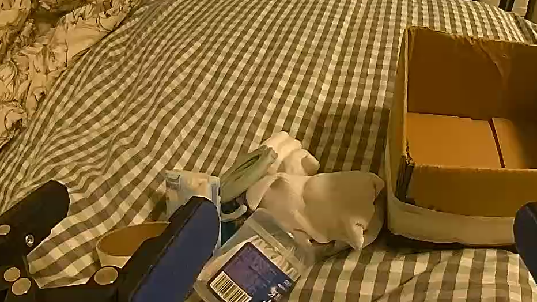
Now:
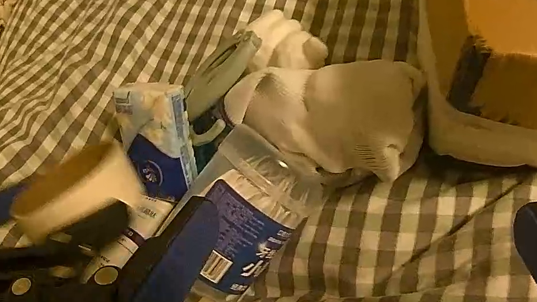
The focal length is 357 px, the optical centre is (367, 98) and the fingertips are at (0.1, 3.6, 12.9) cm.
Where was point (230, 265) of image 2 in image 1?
[250, 300]
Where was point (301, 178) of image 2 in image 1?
[300, 246]
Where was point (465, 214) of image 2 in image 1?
[411, 273]
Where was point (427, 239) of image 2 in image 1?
[382, 287]
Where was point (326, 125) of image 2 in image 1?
[317, 212]
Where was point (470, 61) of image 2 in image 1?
[404, 171]
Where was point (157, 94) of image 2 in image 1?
[202, 180]
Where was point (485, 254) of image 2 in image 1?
[421, 297]
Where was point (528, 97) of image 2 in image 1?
[444, 193]
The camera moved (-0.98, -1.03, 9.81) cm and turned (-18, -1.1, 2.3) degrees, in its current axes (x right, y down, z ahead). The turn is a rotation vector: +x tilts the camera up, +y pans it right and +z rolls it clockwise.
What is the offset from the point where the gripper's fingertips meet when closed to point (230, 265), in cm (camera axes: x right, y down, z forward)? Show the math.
In image 1: (250, 300)
Lens distortion: too large to triangulate
Depth by eye ≈ 15.7 cm
Right of the camera ≈ -6.9 cm
Down from the camera ≈ 8.4 cm
Offset = (right, down, depth) - fingertips = (-6.9, 8.4, 15.7) - (0.1, 3.6, 12.9) = (-7.0, 4.8, 2.8) cm
Between the fingers? no
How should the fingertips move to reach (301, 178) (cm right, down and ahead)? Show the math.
In image 1: (300, 246)
Lens distortion: too large to triangulate
Depth by eye ≈ 17.9 cm
Right of the camera = (x - centre x) * depth / focal length = (301 - 367) * 17.9 / 357 = -3.3 cm
Down from the camera = (y - centre y) * depth / focal length = (178 - 98) * 17.9 / 357 = 4.0 cm
Offset = (right, down, depth) - fingertips = (-3.3, 4.0, 17.9) - (0.1, 3.6, 12.9) = (-3.4, 0.4, 5.0) cm
Between the fingers? no
